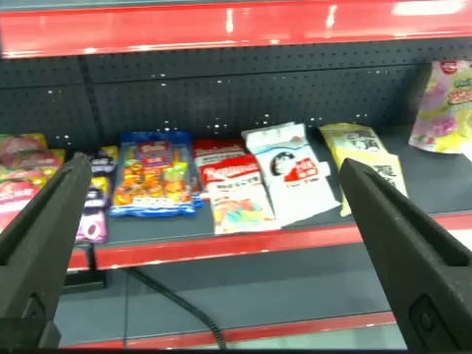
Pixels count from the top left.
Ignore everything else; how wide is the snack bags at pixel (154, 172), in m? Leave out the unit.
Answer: 0.16
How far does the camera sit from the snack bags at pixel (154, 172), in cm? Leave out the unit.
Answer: 67
